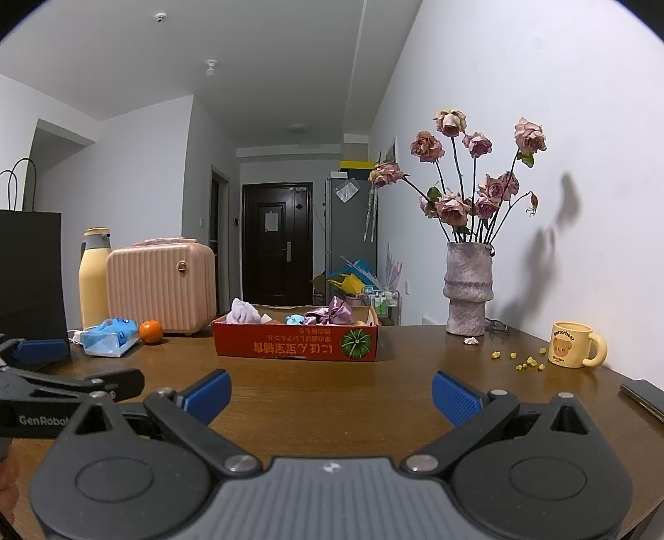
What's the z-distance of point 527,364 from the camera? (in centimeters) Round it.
About 52 centimeters from the camera.

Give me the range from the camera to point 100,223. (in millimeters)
I'd estimate 2620 millimeters.

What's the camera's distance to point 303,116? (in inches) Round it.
That's 135 inches.

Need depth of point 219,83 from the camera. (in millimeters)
Roughly 2407 millimeters.

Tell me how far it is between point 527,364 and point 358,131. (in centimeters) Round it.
Somewhere around 389 centimeters.

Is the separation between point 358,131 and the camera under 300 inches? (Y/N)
Y

